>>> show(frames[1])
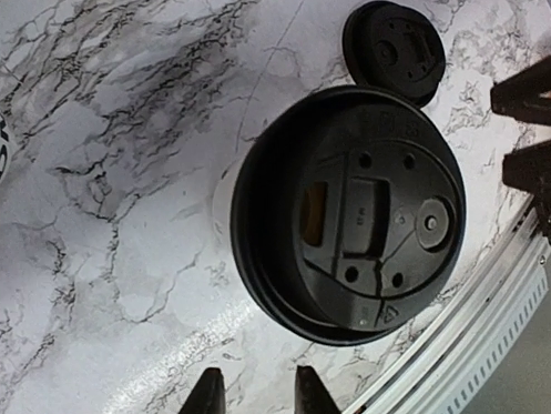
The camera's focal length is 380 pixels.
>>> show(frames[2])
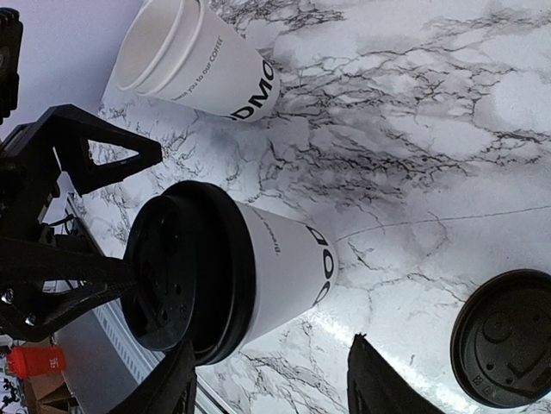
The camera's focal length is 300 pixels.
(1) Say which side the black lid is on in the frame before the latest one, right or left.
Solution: Right
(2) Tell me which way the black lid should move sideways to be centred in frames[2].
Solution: Left
